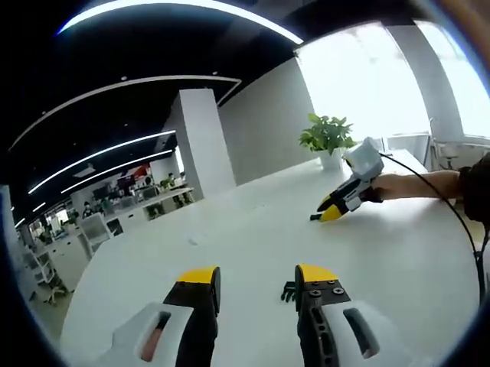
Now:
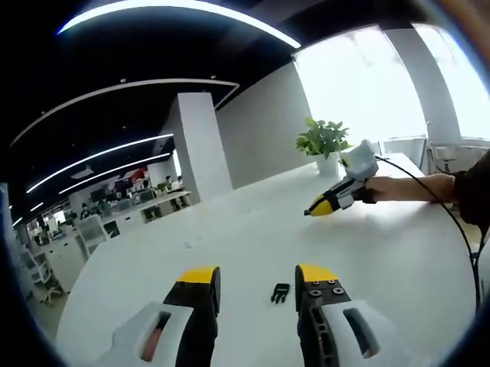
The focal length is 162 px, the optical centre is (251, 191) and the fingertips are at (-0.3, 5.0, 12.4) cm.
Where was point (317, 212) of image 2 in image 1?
[325, 217]
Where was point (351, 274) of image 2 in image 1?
[356, 273]
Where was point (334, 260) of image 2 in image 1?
[340, 260]
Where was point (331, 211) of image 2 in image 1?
[340, 215]
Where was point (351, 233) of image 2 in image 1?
[358, 232]
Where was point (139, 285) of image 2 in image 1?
[143, 284]
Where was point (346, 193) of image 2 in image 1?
[353, 195]
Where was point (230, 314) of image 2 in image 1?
[232, 313]
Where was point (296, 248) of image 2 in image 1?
[301, 245]
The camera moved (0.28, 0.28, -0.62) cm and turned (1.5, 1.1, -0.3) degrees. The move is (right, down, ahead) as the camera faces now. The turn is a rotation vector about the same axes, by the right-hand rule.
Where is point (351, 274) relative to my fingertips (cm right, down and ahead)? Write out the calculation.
Same point in image 1: (356, 273)
Lens distortion: too large to triangulate
Estimated depth ≈ 16.2 cm
Right of the camera ≈ 13.0 cm
Down from the camera ≈ 10.9 cm
From the fingertips = (right, down, depth) - fingertips = (13.0, 10.9, 16.2) - (-0.3, 5.0, 12.4) = (13.3, 5.9, 3.8) cm
Between the fingers? no
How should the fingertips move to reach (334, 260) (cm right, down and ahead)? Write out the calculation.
Same point in image 1: (340, 260)
Lens distortion: too large to triangulate
Estimated depth ≈ 20.2 cm
Right of the camera ≈ 12.3 cm
Down from the camera ≈ 10.3 cm
From the fingertips = (right, down, depth) - fingertips = (12.3, 10.3, 20.2) - (-0.3, 5.0, 12.4) = (12.6, 5.3, 7.8) cm
Between the fingers? no
